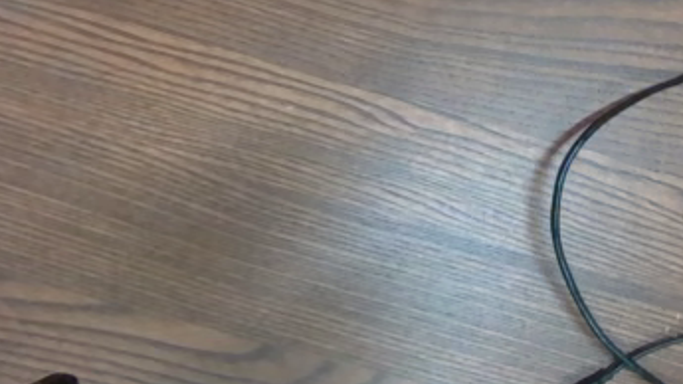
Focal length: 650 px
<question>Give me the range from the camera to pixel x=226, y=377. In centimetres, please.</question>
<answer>38.5</answer>
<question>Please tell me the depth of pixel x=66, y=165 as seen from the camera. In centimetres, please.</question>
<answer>39.6</answer>
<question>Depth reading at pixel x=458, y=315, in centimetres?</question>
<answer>38.6</answer>
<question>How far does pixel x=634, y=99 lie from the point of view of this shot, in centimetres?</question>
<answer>39.6</answer>
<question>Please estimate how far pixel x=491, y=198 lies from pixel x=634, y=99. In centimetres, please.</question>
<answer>11.4</answer>
